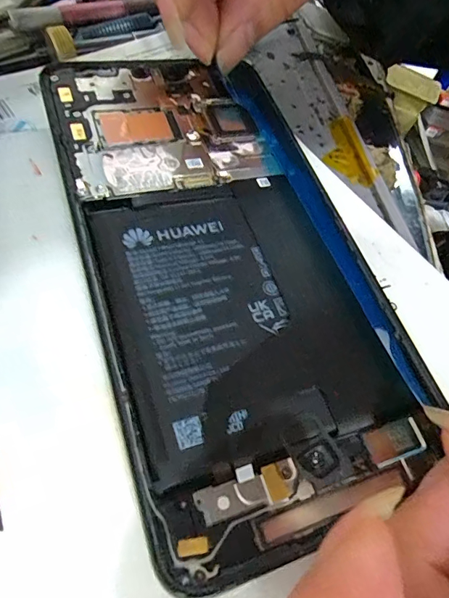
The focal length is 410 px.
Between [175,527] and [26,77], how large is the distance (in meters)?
0.17

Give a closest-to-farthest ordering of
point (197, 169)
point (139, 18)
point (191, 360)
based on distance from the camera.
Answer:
point (191, 360), point (197, 169), point (139, 18)

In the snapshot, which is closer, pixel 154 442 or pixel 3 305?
pixel 154 442

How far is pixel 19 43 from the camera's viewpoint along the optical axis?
17.7 centimetres

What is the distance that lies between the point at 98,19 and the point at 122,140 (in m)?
0.09

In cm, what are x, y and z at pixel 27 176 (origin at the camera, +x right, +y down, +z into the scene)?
(-6.0, -3.8, 13.0)

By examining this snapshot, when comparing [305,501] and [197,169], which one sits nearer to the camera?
[305,501]

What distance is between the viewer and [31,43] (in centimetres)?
17.9

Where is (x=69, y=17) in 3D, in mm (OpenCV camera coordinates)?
(-66, -120, 181)

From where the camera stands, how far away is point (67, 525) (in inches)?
3.37

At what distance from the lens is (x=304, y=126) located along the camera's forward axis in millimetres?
181

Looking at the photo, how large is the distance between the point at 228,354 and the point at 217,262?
27 millimetres

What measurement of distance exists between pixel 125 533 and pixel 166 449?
19 mm

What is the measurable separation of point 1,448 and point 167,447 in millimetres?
39

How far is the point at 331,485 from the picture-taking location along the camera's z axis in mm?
89

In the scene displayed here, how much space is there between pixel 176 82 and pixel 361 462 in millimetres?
139

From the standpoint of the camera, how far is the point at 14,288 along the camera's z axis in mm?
111

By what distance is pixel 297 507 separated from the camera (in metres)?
0.09

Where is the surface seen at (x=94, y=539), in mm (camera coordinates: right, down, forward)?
(-27, 50, 84)

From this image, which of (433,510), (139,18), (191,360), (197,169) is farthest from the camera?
(139,18)

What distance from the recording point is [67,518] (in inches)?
3.40

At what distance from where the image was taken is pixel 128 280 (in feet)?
0.36

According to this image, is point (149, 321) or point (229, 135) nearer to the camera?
point (149, 321)
